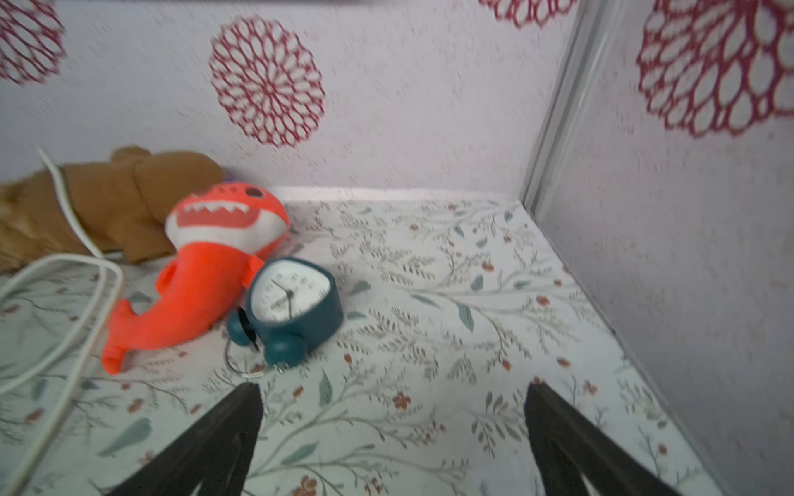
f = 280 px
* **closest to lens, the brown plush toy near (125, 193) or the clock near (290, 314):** the clock
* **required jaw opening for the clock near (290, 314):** 3.6 in
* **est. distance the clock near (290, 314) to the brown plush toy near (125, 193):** 11.1 in
